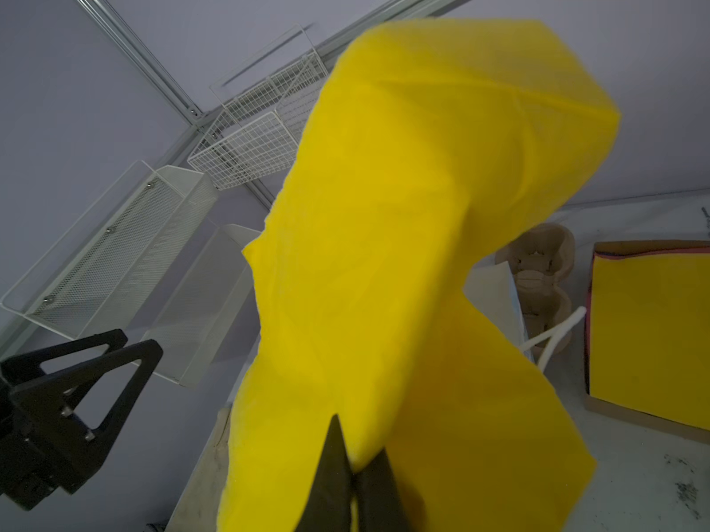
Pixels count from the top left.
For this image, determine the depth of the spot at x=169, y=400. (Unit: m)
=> Depth: 0.640 metres.
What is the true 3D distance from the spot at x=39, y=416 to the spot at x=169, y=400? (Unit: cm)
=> roughly 54.7 centimetres
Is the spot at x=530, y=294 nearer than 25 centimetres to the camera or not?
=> No
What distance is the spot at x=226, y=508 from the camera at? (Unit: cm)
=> Looks like 12.5 centimetres.
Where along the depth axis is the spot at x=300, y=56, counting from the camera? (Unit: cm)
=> The depth is 49.8 centimetres.
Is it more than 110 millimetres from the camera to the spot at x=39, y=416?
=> Yes
